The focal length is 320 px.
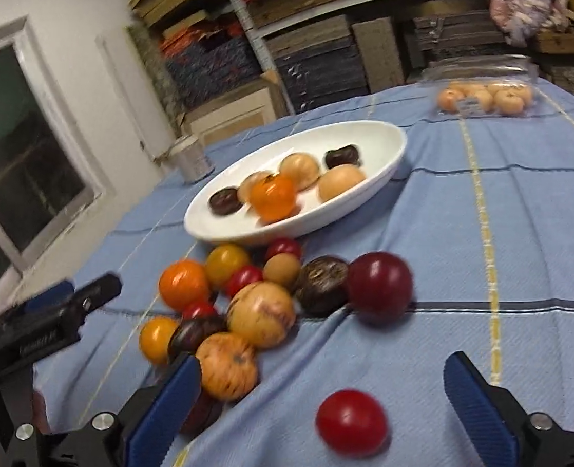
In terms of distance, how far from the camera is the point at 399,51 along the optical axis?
1.166 meters

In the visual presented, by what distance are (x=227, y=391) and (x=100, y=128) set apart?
1.619 meters

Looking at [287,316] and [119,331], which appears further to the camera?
[119,331]

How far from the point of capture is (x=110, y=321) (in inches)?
12.67

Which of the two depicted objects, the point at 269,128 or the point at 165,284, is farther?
the point at 269,128

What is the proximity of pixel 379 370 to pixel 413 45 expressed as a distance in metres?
1.532

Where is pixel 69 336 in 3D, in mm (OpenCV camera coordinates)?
(-126, 53, 140)

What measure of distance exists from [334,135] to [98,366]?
404 millimetres

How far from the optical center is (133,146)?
58.75 inches

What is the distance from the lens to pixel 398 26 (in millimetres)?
1142

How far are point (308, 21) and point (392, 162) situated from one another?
1.341m

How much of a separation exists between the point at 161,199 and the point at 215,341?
1.668 feet

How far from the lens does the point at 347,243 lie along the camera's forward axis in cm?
25.2

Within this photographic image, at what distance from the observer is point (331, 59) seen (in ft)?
4.197

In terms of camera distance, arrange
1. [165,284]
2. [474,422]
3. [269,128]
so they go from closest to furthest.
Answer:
[474,422] < [165,284] < [269,128]

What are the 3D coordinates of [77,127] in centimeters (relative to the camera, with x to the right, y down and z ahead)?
(-103.1, -54.1, 123.1)

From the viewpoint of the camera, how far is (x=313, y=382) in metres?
0.163

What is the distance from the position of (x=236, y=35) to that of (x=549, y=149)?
5.457ft

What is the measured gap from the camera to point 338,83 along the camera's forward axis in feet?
4.399

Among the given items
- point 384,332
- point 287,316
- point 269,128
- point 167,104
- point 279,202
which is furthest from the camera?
point 167,104

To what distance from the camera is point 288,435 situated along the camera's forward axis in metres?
0.141

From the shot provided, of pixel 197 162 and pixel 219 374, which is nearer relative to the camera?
pixel 219 374

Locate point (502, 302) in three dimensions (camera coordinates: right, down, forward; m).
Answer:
(0.124, 0.037, 0.148)
